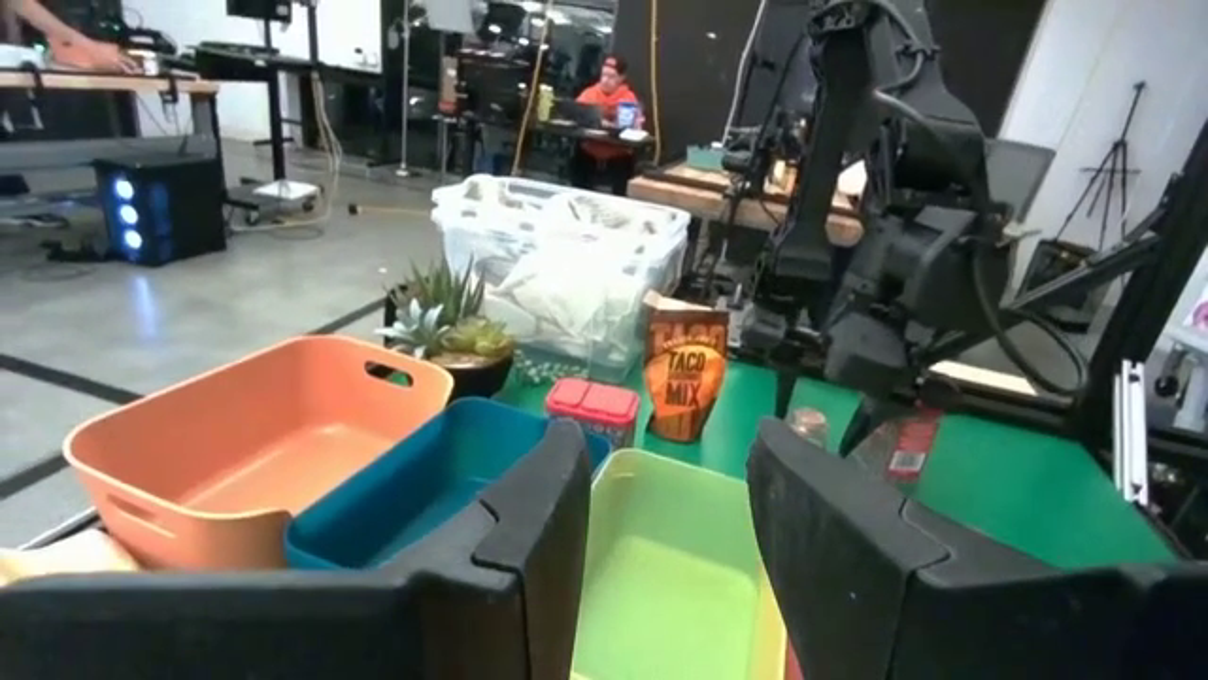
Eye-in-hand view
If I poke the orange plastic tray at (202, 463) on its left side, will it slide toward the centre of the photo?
yes

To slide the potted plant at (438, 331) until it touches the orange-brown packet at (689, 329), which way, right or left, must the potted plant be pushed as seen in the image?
right

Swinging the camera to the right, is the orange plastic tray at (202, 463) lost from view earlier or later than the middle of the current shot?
earlier

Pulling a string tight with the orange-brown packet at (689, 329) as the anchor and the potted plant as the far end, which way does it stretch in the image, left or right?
left

